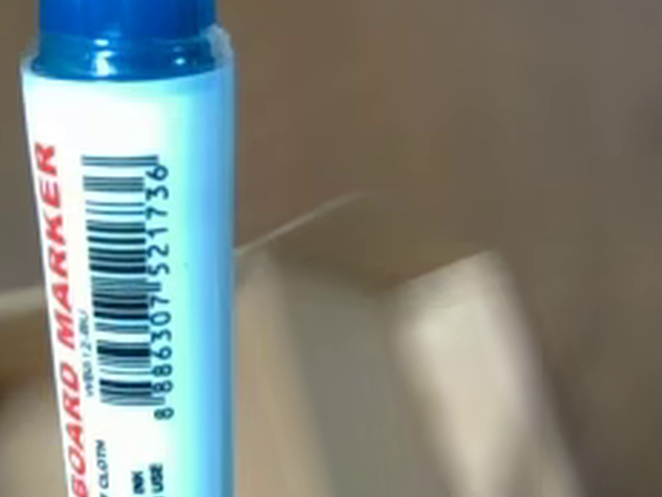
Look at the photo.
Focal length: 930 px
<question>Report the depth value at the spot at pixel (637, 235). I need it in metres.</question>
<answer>0.449 metres</answer>
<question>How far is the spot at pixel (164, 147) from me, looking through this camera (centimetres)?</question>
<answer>6.5 centimetres</answer>
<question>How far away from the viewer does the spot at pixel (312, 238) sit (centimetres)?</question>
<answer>39.5 centimetres</answer>
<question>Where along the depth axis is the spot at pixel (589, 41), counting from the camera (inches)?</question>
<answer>18.8 inches</answer>
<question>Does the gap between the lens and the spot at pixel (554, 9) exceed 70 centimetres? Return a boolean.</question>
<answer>false</answer>
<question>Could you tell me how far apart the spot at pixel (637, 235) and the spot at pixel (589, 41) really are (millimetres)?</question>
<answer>100 millimetres</answer>
